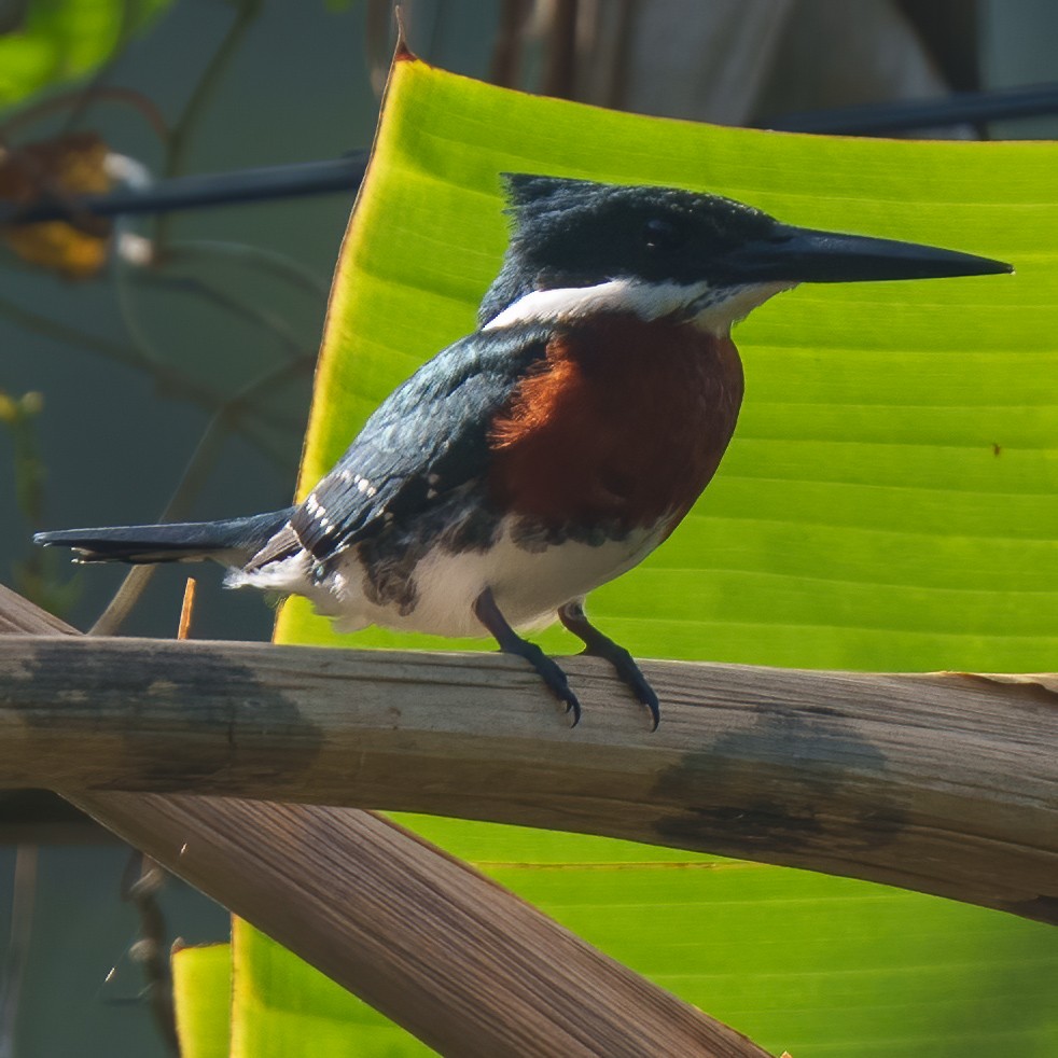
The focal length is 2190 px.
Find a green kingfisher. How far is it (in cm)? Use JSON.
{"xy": [540, 422], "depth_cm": 57.2}
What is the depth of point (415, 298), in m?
0.676
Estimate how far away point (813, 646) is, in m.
0.672
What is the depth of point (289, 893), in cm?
51.1
